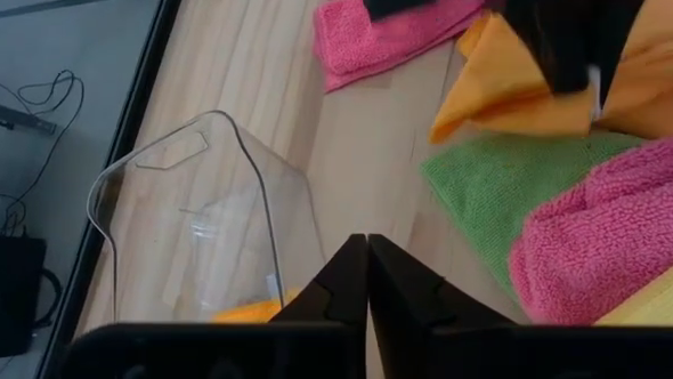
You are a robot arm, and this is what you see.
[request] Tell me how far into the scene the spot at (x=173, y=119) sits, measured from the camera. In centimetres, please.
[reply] 45.7
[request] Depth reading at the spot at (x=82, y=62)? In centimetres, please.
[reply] 231.3
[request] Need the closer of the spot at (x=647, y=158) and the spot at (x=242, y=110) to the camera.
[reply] spot at (x=647, y=158)
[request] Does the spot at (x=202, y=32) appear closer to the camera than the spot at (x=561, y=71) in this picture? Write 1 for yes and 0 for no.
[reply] 0
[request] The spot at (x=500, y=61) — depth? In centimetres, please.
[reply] 22.2
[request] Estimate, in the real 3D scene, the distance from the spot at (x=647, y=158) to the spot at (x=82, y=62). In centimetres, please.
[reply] 287.3
